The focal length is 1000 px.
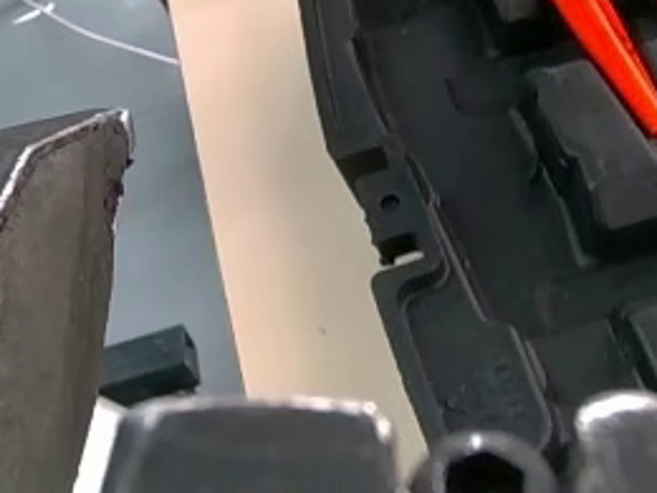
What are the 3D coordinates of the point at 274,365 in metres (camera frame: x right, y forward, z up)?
(-0.013, 0.250, -0.028)

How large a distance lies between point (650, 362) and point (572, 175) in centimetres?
5.4

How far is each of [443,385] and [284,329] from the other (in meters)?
0.06

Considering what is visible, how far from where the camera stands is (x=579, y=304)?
0.23 meters

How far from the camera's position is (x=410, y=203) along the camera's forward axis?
0.756 ft

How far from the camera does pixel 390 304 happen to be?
21.9 cm

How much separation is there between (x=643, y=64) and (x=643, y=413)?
22.1cm

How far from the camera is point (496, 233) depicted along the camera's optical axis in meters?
0.25

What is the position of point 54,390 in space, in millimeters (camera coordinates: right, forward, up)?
(-20, 78, -11)

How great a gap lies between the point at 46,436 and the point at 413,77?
0.723ft

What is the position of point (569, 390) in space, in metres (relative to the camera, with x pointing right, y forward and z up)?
(0.051, 0.212, -0.029)

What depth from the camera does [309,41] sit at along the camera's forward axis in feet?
0.88

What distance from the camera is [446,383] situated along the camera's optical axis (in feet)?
0.69

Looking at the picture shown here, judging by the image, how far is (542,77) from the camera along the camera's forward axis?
0.828 feet

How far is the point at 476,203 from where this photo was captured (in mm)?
254

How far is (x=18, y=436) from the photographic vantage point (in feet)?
0.23

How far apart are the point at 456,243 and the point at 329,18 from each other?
0.256 feet
